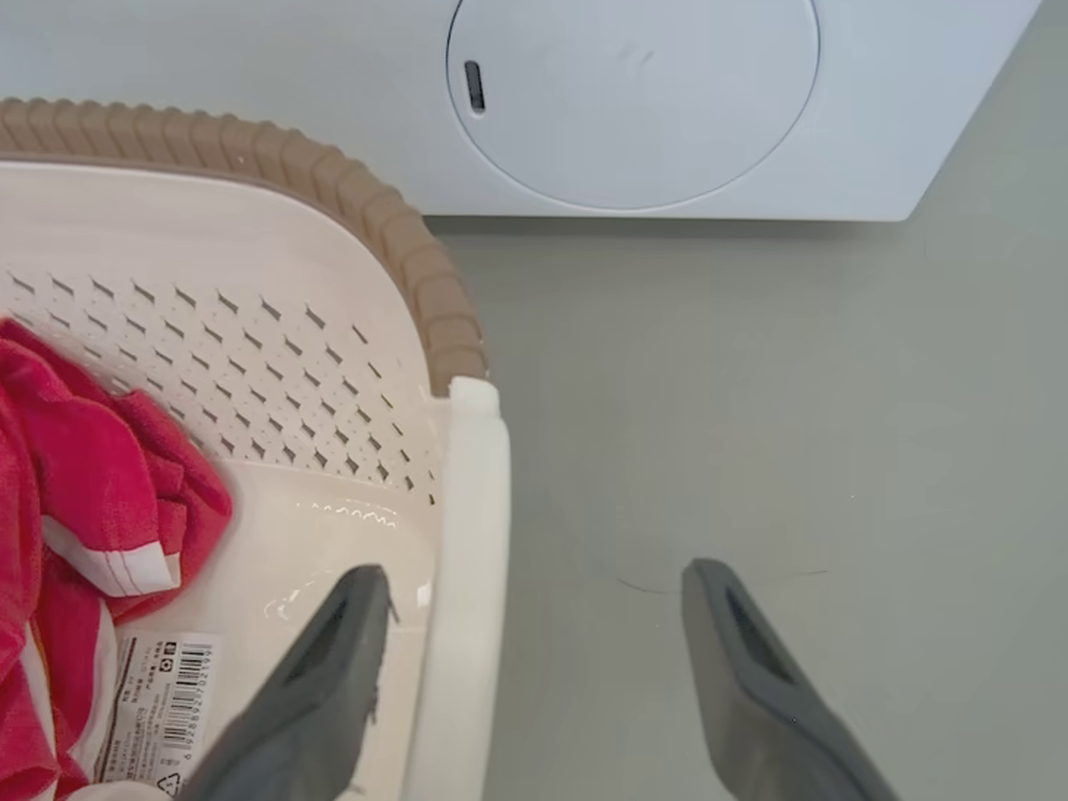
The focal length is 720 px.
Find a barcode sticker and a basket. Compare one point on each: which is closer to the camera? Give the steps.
Barcode sticker: at (166, 660), depth ≈ 23.4 cm
Basket: at (179, 238), depth ≈ 16.4 cm
Comparison: 16.4 < 23.4
Closer to the camera: basket
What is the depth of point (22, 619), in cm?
18.8
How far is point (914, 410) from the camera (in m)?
0.263
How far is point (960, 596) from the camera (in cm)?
24.2
